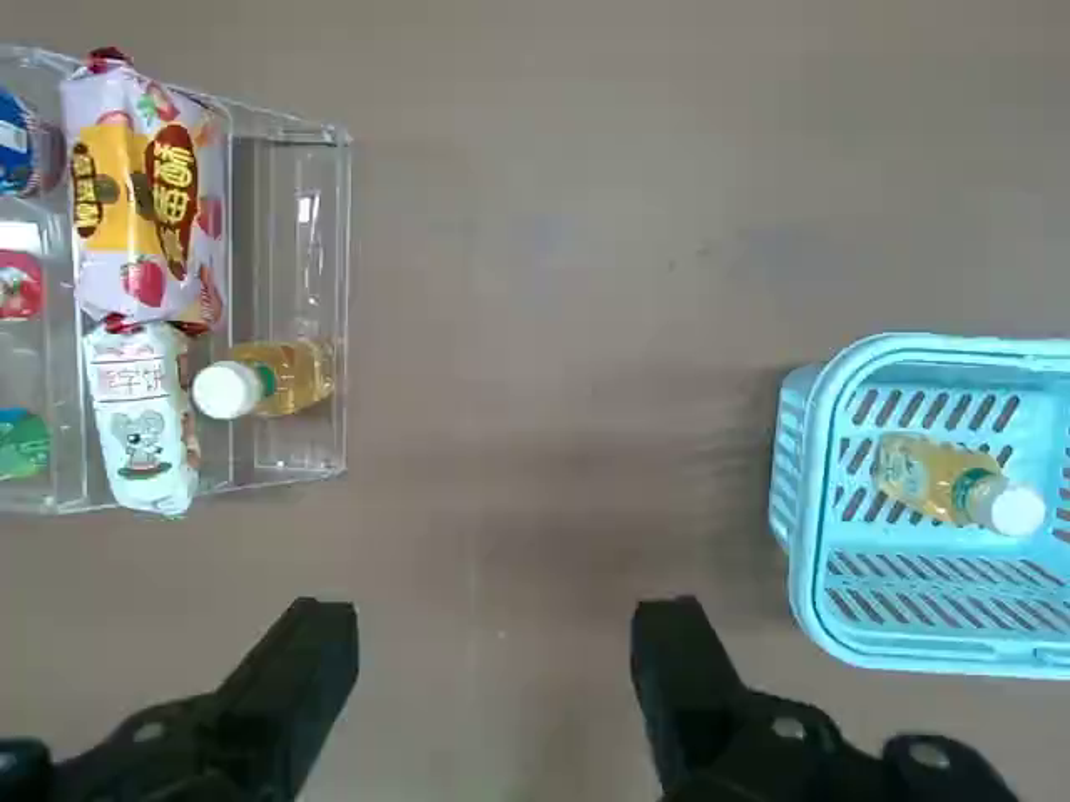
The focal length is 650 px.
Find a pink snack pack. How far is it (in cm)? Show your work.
Location: (151, 199)
Endpoints: (145, 77), (145, 321)
Apparent size = 321 - 77 = 244 px
True size ≈ 16.1 cm
Depth = focal length · true size / apparent size = 650 · 16.1 / 244 = 42.9 cm
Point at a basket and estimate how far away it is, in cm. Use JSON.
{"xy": [893, 588], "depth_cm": 53.0}
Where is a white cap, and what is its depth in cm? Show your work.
Location: (228, 388)
Endpoints: (228, 361), (228, 418)
Apparent size = 418 - 361 = 57 px
True size ≈ 4.0 cm
Depth = focal length · true size / apparent size = 650 · 4.0 / 57 = 45.6 cm
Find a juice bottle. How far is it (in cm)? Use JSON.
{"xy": [957, 485], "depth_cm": 49.1}
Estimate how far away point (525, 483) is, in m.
0.623
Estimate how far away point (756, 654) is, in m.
0.640
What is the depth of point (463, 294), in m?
0.600
